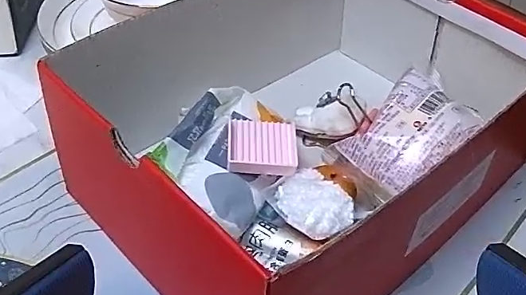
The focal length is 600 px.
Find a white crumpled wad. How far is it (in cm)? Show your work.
Location: (315, 203)
Edge pixels: (291, 225), (338, 181)
Size in pixels = √((338 - 291)² + (225 - 181)²) = 64 px
Actual size ≈ 3.8 cm
Distance = focal length × actual size / size in pixels = 600 × 3.8 / 64 = 35.6 cm
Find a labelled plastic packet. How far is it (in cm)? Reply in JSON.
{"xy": [409, 127], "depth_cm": 34.6}
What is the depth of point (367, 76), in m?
0.521
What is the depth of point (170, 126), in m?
0.438
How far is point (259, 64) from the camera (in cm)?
48.1
